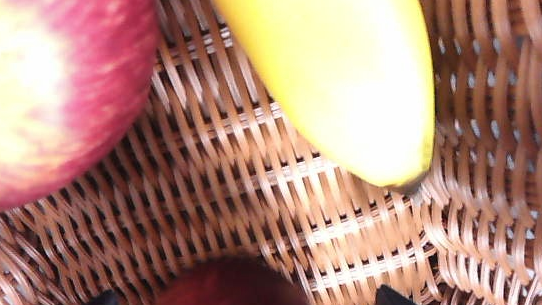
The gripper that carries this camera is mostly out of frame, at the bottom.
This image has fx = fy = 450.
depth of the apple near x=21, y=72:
0.08 m
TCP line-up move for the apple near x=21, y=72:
0.04 m to the left; 0.06 m up
